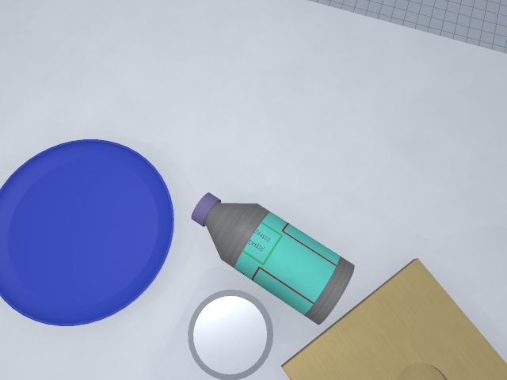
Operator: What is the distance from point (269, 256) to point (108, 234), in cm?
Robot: About 17 cm.
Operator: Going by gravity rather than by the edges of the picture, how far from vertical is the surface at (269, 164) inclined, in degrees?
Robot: About 90 deg.
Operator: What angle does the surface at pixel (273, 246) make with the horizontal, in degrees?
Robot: About 1 deg.
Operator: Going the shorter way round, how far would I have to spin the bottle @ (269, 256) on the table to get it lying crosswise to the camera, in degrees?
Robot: About 33 deg.
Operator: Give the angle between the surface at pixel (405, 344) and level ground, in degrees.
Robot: About 0 deg.
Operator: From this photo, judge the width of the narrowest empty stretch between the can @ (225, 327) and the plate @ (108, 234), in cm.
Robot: About 6 cm.
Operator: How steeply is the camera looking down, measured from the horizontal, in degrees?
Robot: About 73 deg.
